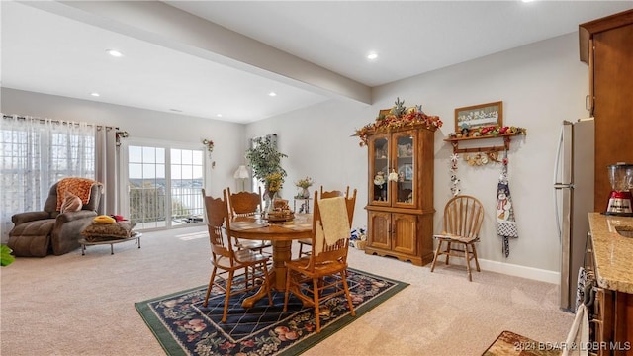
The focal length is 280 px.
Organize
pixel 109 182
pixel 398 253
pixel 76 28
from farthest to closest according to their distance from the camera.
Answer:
pixel 109 182 → pixel 398 253 → pixel 76 28

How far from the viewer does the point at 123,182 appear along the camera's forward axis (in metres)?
5.56

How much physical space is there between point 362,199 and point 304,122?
2.08 metres

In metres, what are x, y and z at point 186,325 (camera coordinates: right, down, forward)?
(-0.99, 1.13, 2.11)

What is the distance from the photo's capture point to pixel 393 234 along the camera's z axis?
12.4ft

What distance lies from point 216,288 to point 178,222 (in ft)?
13.6

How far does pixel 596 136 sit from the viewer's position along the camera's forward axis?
2.18m

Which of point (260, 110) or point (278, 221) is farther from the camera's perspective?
point (260, 110)

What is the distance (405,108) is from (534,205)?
1887 mm

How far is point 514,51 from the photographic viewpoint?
10.5 ft

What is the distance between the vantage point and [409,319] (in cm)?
220

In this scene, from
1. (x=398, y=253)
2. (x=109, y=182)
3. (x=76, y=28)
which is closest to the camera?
(x=76, y=28)

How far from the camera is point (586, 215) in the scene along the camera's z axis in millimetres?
2271

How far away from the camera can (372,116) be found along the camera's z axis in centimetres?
454

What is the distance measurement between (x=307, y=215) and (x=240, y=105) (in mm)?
3430

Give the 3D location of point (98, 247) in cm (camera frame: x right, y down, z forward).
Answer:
(-354, 113, 450)

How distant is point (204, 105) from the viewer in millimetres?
5562

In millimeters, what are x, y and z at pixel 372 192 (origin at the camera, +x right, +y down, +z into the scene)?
(813, 209, 4035)

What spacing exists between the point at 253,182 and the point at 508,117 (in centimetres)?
566

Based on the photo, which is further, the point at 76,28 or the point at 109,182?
the point at 109,182

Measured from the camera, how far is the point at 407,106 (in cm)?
411

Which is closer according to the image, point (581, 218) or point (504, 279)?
point (581, 218)

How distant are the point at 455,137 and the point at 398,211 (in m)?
1.19
